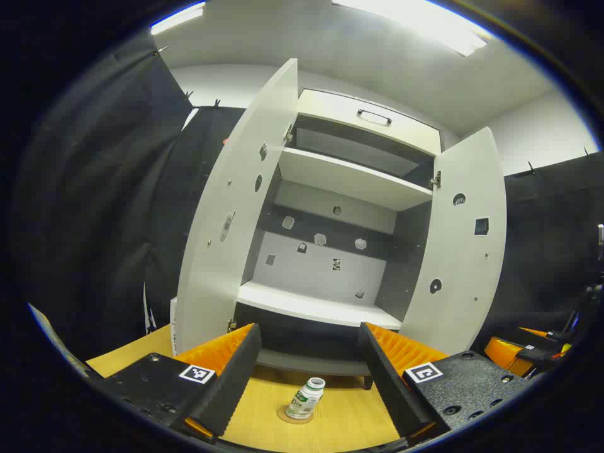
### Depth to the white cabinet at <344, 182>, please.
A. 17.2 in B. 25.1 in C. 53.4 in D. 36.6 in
B

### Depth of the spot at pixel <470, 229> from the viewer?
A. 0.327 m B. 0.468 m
A

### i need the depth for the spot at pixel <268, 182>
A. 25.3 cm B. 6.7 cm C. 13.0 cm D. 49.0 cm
D

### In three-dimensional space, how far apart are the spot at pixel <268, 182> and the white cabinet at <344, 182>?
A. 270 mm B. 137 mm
A

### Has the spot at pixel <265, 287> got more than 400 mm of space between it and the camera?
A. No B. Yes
B

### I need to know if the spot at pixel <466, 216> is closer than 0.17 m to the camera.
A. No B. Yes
A

